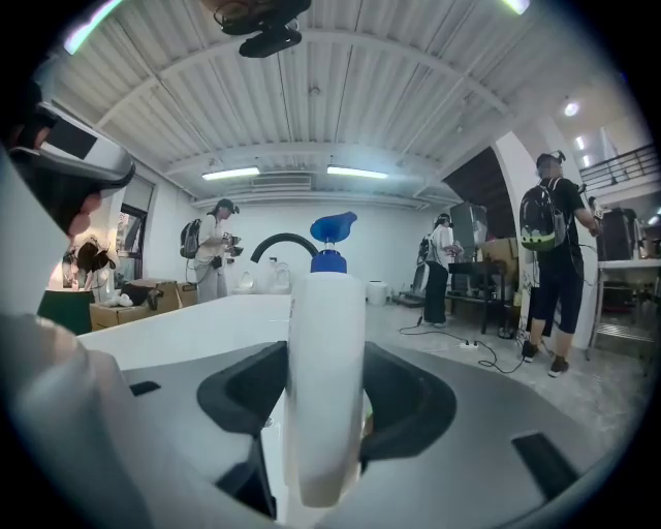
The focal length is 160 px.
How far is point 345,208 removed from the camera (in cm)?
375.0

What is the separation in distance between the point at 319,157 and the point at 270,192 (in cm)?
136.3

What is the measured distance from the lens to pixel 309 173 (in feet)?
9.35

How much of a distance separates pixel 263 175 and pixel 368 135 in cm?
209.3

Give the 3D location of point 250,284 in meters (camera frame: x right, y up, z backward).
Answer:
(-1.726, -0.402, -3.223)

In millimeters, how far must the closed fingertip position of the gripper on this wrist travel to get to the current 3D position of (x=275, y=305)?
988

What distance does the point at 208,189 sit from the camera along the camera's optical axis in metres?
3.07

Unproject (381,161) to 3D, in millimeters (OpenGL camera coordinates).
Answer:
(942, 1859, -2371)

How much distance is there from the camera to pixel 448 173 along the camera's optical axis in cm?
230.4

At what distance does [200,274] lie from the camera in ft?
4.67

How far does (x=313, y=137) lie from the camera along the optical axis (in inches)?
80.80

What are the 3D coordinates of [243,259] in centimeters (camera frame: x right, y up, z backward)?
(-207.5, 16.3, -351.4)

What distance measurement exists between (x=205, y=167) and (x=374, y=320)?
422.3 cm

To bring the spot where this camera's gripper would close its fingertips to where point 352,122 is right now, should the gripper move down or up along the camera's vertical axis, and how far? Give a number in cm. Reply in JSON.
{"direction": "up", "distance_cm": 212.5}

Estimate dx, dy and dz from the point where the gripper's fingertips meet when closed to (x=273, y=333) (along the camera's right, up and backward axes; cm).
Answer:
(-30.2, -32.1, -70.0)

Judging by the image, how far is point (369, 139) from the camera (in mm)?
2072

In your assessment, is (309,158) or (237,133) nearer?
(237,133)

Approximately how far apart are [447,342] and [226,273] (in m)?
4.41

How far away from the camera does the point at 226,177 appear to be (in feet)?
9.09

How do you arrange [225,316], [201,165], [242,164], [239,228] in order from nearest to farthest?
[225,316], [201,165], [242,164], [239,228]

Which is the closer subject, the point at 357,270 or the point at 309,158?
the point at 309,158

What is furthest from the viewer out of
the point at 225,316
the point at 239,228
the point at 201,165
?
the point at 239,228

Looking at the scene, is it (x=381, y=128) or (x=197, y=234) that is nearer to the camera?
(x=197, y=234)

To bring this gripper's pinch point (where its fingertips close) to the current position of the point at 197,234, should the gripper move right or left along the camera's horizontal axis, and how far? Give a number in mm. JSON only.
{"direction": "left", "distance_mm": 1460}

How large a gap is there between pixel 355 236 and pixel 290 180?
1.96 m

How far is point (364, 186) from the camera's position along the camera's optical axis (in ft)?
11.63

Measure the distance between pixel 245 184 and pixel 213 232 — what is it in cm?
247.4
